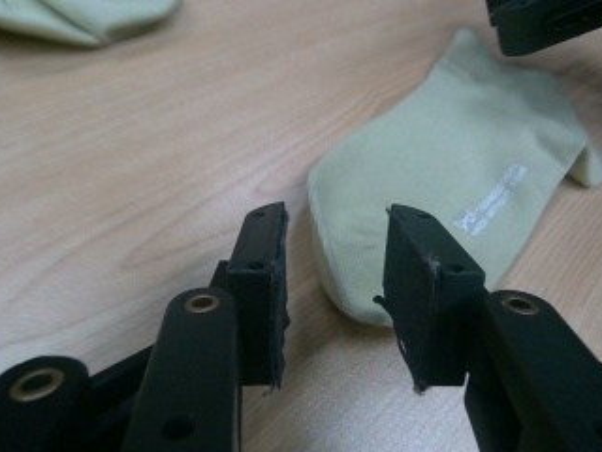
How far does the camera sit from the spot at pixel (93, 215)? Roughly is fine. Looks like 5 inches.
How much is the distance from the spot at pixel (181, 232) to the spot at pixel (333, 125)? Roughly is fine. Roughly 3 inches.
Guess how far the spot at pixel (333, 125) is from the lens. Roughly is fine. Maybe 7 inches.
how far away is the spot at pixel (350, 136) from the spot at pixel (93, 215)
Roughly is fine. roughly 4 inches
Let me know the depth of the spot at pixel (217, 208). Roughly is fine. About 5 inches.
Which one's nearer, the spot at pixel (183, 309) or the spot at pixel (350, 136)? Pretty sure it's the spot at pixel (183, 309).
